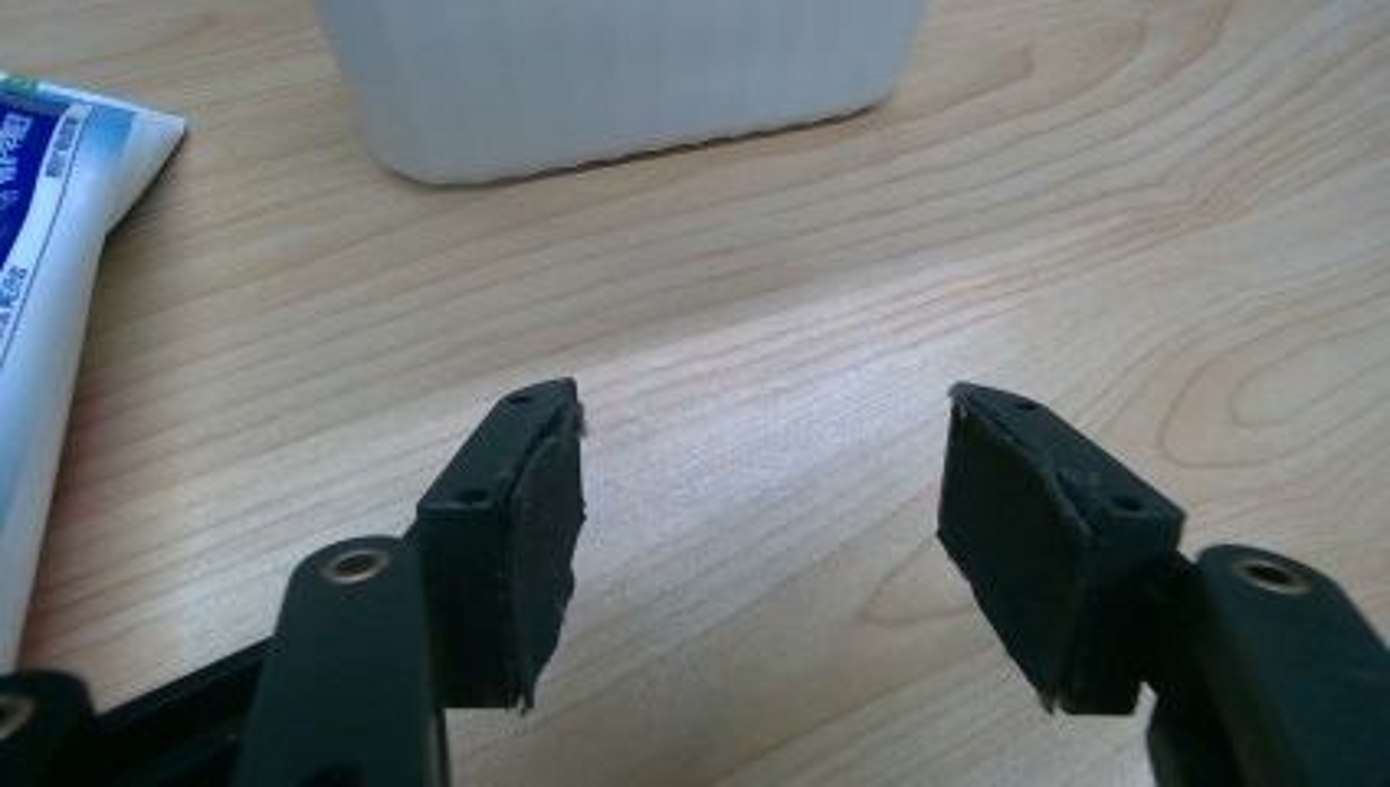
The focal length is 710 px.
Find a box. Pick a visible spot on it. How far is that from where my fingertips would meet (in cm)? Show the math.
Where the fingertips would meet: at (756, 441), depth ≈ 11.4 cm
Box: at (627, 73), depth ≈ 15.6 cm
Forward = object depth - fingertip depth = 15.6 - 11.4 = 4.2 cm
Right of the fingertips ≈ -2.4 cm
Down from the fingertips ≈ -7.8 cm
Total distance = sqrt(forward^2 + right^2 + down^2) = sqrt(4.2^2 + (-2.4)^2 + (-7.8)^2) = 9.2 cm
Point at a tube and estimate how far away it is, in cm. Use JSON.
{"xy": [54, 296], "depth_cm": 11.7}
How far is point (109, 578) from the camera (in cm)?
11.6
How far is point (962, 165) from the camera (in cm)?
19.3
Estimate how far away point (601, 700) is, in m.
0.112
